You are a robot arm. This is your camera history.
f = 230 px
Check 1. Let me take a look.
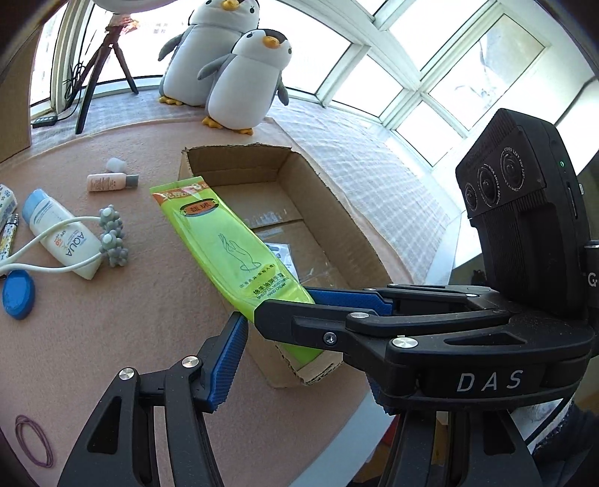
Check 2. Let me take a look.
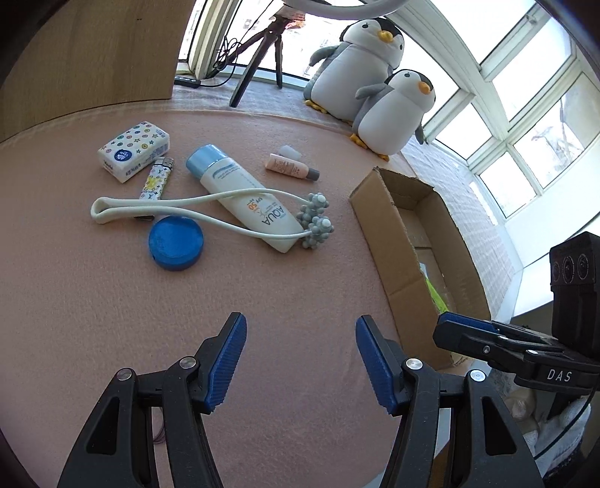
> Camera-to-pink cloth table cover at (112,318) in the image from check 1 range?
The camera is 148 mm from the pink cloth table cover at (112,318) in the image from check 1.
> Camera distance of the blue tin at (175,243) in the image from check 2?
I'd estimate 173 mm.
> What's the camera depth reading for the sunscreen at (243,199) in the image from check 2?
The sunscreen at (243,199) in the image from check 2 sits about 211 mm away.
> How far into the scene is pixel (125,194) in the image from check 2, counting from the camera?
Around 180 mm.
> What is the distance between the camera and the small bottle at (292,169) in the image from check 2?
Maybe 280 mm.
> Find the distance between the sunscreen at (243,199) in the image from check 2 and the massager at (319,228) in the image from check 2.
That's roughly 77 mm.
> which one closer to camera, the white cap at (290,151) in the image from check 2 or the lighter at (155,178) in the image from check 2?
The lighter is closest.
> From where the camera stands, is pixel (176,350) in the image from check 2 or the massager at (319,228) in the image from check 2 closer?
Going with pixel (176,350) in the image from check 2.
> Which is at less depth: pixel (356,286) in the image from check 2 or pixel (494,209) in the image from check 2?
Pixel (356,286) in the image from check 2 is the nearer one.
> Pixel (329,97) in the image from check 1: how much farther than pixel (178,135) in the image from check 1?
It's 470 mm deeper.
